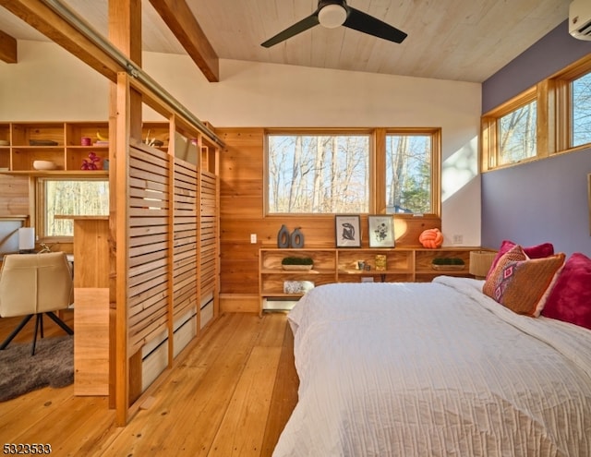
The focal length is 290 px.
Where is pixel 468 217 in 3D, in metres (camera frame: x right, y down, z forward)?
(2.16, -0.14, 3.62)

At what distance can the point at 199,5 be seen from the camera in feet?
8.48

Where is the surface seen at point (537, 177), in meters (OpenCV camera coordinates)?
(2.23, -0.47, 2.67)

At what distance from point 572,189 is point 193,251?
10.8 feet

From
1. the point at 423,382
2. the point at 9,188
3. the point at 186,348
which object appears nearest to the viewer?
the point at 423,382

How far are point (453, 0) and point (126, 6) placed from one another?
2.33m

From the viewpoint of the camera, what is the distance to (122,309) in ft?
5.60

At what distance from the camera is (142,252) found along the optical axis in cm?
192

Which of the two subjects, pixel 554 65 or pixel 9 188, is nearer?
pixel 554 65

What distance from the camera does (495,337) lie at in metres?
1.31

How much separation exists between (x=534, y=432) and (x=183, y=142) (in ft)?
9.55

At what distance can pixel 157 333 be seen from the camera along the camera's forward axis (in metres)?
2.12

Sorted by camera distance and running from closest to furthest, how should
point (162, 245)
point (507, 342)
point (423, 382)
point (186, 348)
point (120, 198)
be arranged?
point (423, 382)
point (507, 342)
point (120, 198)
point (162, 245)
point (186, 348)

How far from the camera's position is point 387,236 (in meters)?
3.59

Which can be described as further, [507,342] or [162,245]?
[162,245]

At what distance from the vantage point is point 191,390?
2.03 m

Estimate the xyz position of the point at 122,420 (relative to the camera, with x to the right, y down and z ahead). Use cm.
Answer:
(-101, 112, 169)

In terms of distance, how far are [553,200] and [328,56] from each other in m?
2.67

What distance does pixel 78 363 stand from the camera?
200cm

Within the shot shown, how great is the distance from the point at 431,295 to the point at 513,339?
0.70m

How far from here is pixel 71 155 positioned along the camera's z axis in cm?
380

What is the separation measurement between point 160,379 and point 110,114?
185 cm

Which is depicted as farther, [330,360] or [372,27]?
[372,27]
